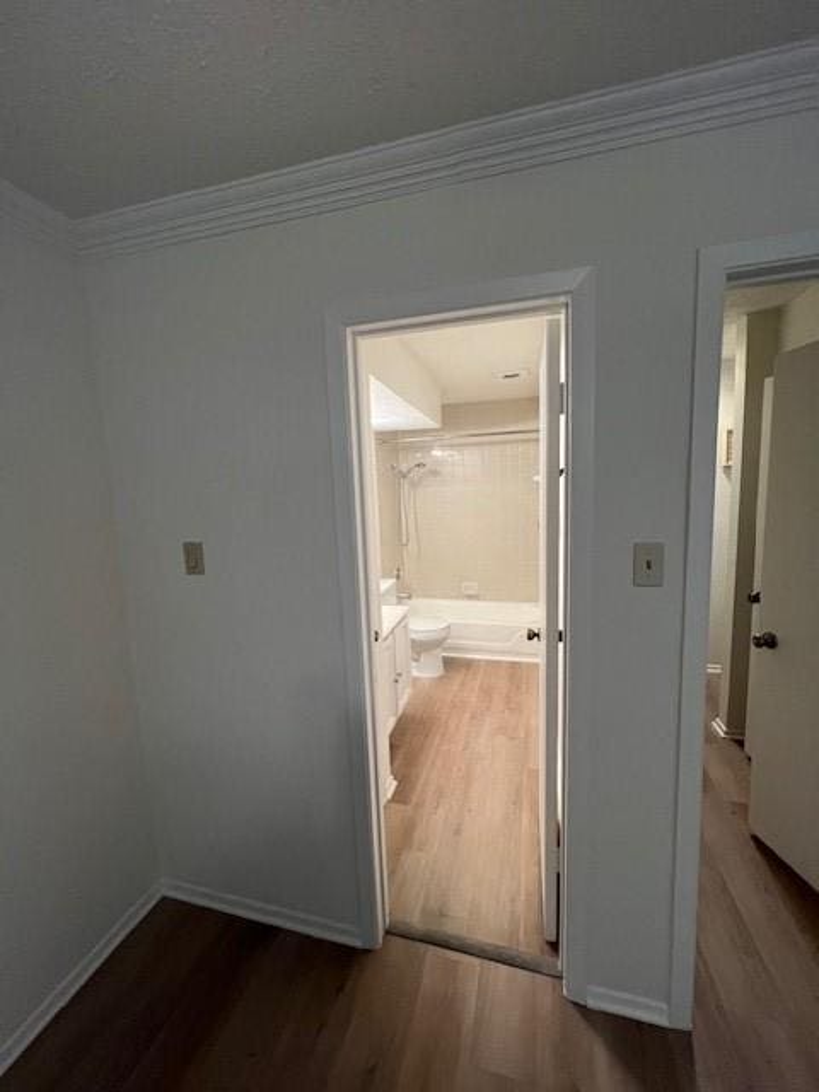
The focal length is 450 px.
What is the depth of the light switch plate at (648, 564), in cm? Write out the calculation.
Endpoints: (648, 541), (648, 587)
Physical size ≈ 11.5 cm
Size in the image = 587 − 541 = 46 px
Distance from the camera = focal length × physical size / size in the image = 450 × 11.5 / 46 = 112.5 cm
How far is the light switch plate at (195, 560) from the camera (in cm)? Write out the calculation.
Endpoints: (192, 540), (195, 576)
Physical size ≈ 11.7 cm
Size in the image = √((195 − 192)² + (576 − 540)²) = 36 px
Distance from the camera = focal length × physical size / size in the image = 450 × 11.7 / 36 = 146.2 cm
